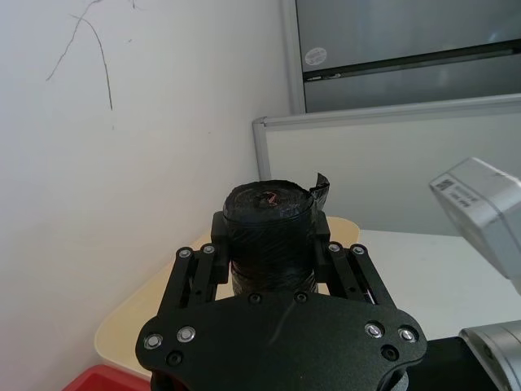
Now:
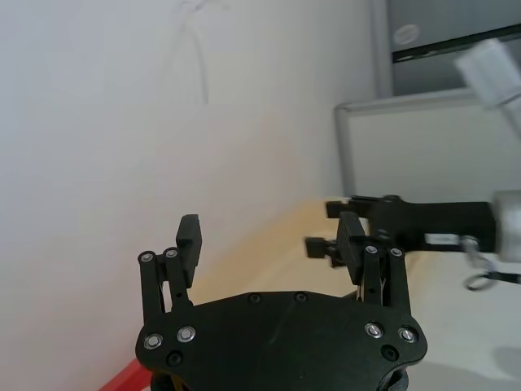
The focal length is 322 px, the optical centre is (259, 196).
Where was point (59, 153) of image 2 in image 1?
out of view
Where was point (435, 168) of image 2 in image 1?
[347, 182]
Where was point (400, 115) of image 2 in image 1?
[314, 131]
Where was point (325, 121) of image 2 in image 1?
[242, 135]
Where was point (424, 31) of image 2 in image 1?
[331, 55]
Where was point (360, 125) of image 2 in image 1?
[276, 140]
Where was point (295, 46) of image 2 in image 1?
[211, 54]
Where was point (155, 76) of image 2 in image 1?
[43, 68]
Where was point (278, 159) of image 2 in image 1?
[195, 172]
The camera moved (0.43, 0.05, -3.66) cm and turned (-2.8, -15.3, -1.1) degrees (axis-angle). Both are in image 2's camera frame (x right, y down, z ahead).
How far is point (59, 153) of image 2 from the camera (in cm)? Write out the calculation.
Match in image 1: out of view, so can't triangulate
Estimated depth: about 32.2 cm
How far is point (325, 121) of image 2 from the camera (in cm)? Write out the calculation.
Match in image 1: (242, 135)
Lens distortion: small
Without the rotation = (242, 135) rotated by (2.8, 15.3, 1.1) degrees = (331, 117)
Shift in x = 331 - 325 = 6 px, too small to triangulate
Estimated depth: about 71.3 cm
